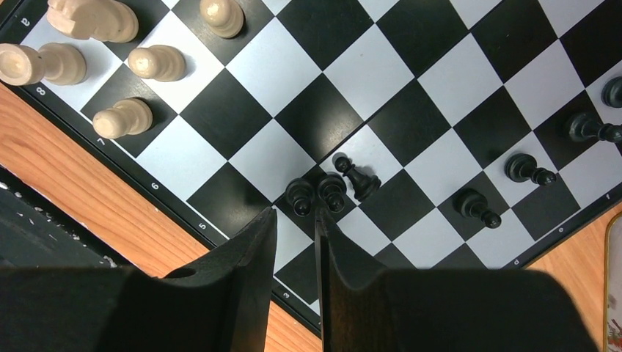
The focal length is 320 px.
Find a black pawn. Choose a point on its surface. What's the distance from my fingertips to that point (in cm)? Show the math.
Where the fingertips would meet: pixel (295, 215), depth ≈ 14.9 cm
Black pawn: pixel (366, 183), depth ≈ 15.2 cm
Ahead = object depth − fingertip depth = 15.2 − 14.9 = 0.3 cm
Right of the fingertips ≈ 3.4 cm
Down from the fingertips ≈ -1.5 cm
Distance = √(ahead² + right² + down²) = √(0.3² + 3.4² + (-1.5)²) = 3.7 cm
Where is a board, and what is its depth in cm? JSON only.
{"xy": [428, 87], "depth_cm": 15.2}
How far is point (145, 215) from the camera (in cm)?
18.0
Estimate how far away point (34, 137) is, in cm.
16.1
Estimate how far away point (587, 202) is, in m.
0.18
